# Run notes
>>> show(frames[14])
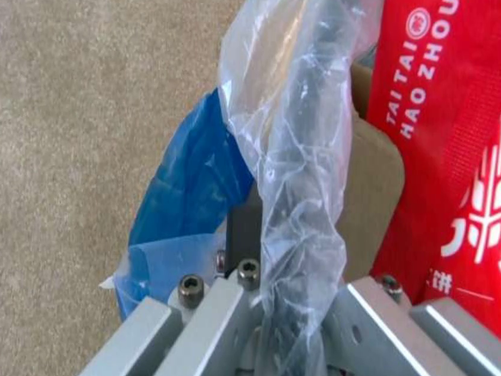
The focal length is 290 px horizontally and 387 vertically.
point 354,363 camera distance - 8.6 cm
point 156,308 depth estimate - 8.2 cm
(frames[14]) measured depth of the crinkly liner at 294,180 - 9.7 cm
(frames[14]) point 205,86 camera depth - 48.8 cm
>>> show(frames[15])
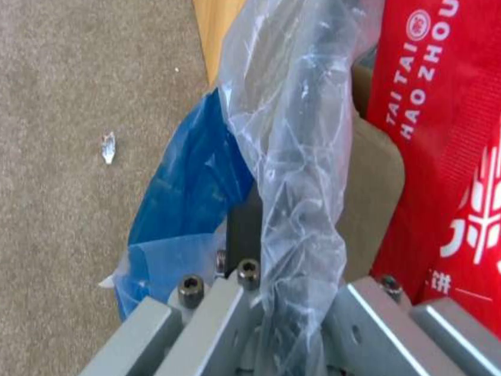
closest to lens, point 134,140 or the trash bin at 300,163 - the trash bin at 300,163
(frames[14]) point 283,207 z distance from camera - 9.4 cm
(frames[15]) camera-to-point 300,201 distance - 9.3 cm
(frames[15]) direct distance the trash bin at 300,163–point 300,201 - 0.9 cm
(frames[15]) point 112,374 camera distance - 6.3 cm
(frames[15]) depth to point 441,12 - 10.3 cm
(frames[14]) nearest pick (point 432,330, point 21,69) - point 432,330
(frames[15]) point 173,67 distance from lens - 49.3 cm
